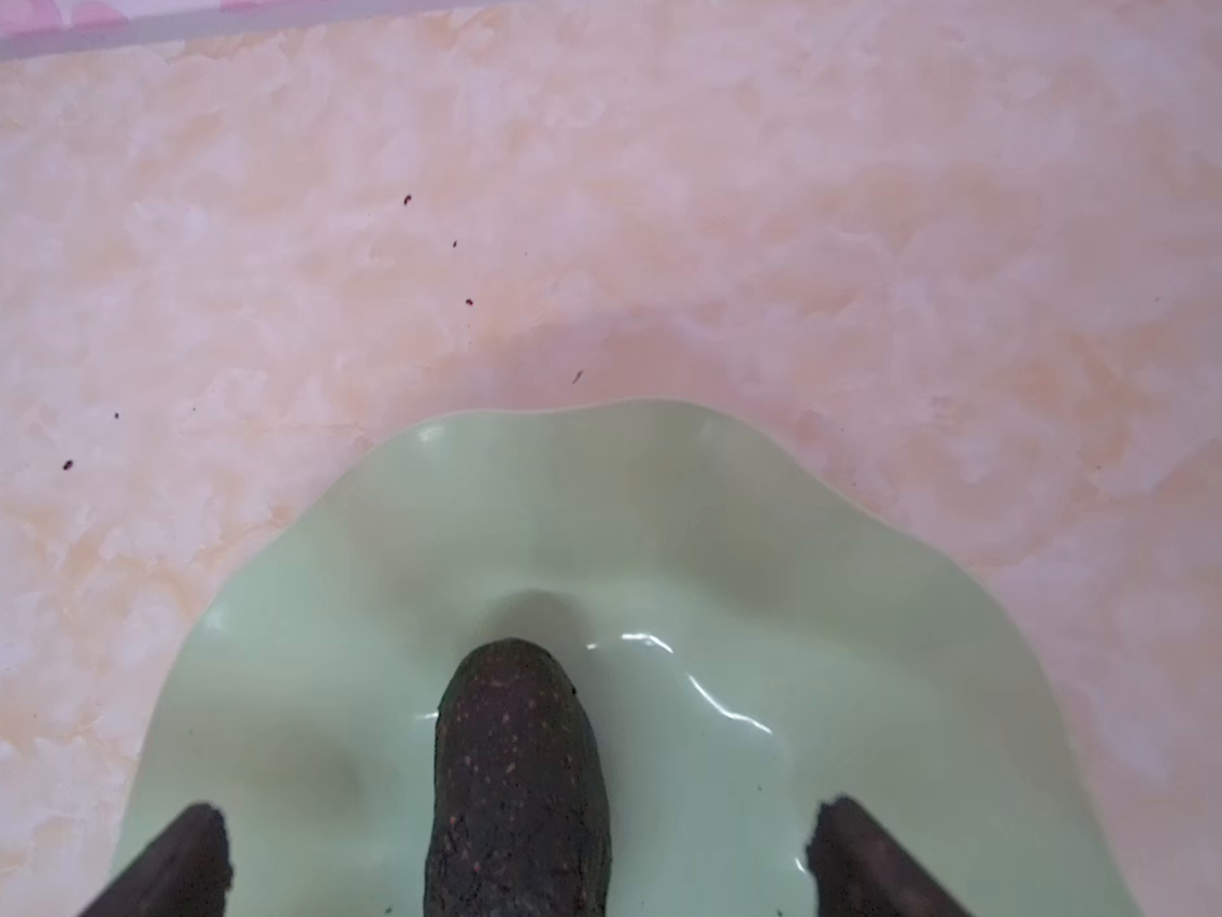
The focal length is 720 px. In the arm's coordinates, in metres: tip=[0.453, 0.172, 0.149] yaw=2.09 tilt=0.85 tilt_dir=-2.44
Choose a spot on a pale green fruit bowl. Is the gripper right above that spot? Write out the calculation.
Pale green fruit bowl: pixel (789, 659)
Spot straight below the gripper: (582, 785)
Error right in the picture ≈ 0.056 m
Error up in the picture ≈ 0.028 m
Picture right, in the arm's axes = (cos(yaw), sin(yaw)) = (cos(2.09), sin(2.09)) = (-0.496, 0.868)
Picture up, in the arm's axes = (-sin(yaw), cos(yaw)) = (-0.868, -0.496)
Move = error right × picture right + error up × picture up = 0.056 × (-0.496, 0.868) + 0.028 × (-0.868, -0.496) = (-0.052, 0.035) m
New position = tip + move = (0.453, 0.172) + (-0.052, 0.035) = (0.401, 0.207) m
Distance to move = √((-0.052)² + 0.035²) = 0.063 m
Lined up (within 0.02 m)? 0.063 ≥ 0.02, so no
